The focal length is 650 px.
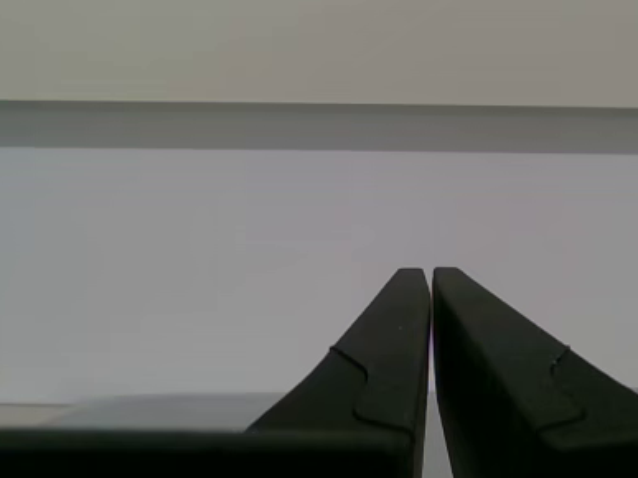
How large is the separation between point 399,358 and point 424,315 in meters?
0.01

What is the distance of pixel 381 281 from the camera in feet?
1.80

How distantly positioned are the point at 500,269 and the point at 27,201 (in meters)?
0.39

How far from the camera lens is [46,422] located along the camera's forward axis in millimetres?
609

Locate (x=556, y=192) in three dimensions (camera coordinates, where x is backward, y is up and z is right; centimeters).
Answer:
(-50.8, 3.8, 19.1)

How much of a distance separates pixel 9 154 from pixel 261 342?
0.836 ft

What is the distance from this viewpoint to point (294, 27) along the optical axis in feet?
1.38

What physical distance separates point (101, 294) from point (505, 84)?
0.37 meters

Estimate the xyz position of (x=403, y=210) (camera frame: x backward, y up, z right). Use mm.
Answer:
(-521, 24, 68)

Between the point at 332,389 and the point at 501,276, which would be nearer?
the point at 332,389

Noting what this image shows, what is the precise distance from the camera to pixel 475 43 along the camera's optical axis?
16.47 inches

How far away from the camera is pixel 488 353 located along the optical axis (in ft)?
0.24

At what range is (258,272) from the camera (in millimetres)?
550

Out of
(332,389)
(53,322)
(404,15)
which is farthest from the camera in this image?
(53,322)

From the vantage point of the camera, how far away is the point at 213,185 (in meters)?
0.52

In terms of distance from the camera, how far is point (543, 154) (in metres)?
0.50

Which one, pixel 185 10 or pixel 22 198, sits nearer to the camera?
pixel 185 10

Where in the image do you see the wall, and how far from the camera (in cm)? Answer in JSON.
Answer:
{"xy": [351, 18], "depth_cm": 41.6}
